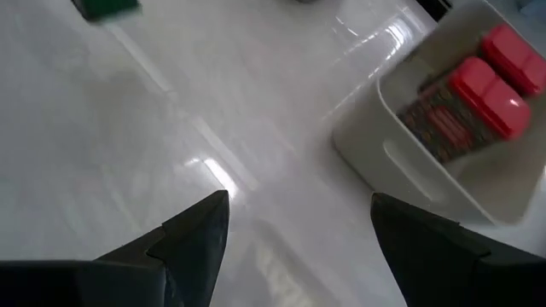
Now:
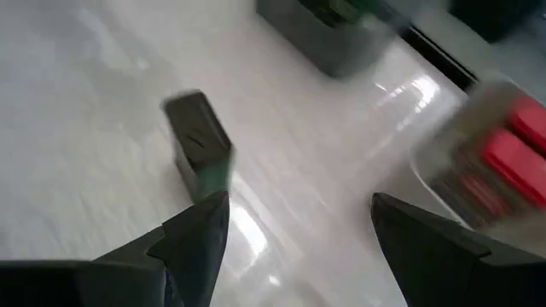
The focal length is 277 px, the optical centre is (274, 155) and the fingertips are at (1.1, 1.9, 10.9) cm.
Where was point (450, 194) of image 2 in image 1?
[417, 128]
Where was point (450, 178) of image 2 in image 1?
[417, 112]
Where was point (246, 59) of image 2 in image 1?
out of view
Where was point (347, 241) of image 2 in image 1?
[307, 179]
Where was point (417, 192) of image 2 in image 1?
[385, 124]
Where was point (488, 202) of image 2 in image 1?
[454, 136]
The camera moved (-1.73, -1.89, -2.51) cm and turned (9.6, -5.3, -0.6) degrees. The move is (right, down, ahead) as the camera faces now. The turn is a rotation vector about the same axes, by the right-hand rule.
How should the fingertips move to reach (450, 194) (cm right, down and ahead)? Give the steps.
In image 1: (417, 128)
Lens distortion: small
Corrected for the turn = (417, 128) rotated by (-9.6, 5.3, 0.6) degrees = (451, 176)
Parallax in y = 176 − 194 = -18 px
Pixels from centre = 176 − 155 = 21 px
Depth = (focal length × move down − pixels from centre × move ahead) / parallax = (277 × (-1.89) − 21 × (-2.51)) / (-18) = (-523.53 − (-52.71)) / (-18) = -470.82 / (-18) = 26.2 cm
Right of the camera ≈ 16.8 cm
Down from the camera ≈ 3.7 cm
From the fingertips = (right, down, depth) − fingertips = (16.8, 3.7, 26.2) − (1.1, 1.9, 10.9) = (15.7, 1.8, 15.3) cm
Would closing now pinch that exact spot? no
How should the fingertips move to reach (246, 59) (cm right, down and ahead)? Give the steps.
In image 1: out of view, so can't triangulate
Depth by eye ≈ 33.4 cm
Right of the camera = (x − centre x) × depth / focal length = (246 − 274) × 33.4 / 277 = -3.4 cm
Down from the camera = (y − centre y) × depth / focal length = (59 − 155) × 33.4 / 277 = -11.6 cm
From the fingertips = (right, down, depth) − fingertips = (-3.4, -11.6, 33.4) − (1.1, 1.9, 10.9) = (-4.5, -13.5, 22.5) cm
Would closing now pinch that exact spot? no
